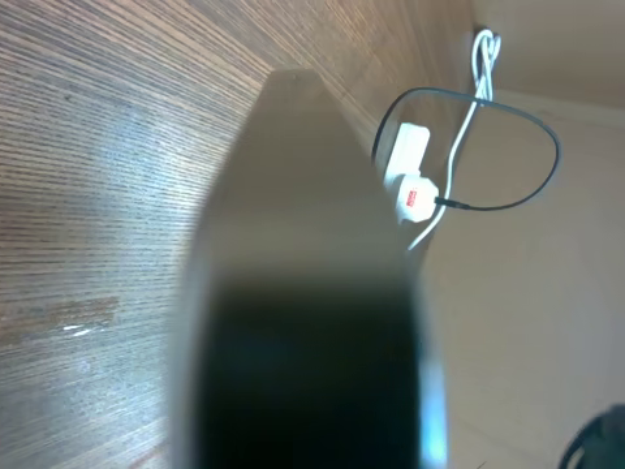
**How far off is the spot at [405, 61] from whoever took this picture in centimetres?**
43.7 cm

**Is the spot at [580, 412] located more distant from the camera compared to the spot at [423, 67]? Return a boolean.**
True

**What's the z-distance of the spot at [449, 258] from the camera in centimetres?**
84.9 cm

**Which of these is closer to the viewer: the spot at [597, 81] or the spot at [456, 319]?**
The spot at [597, 81]

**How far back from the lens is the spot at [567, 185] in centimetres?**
76.7 cm

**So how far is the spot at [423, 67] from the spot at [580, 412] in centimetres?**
67.0 cm

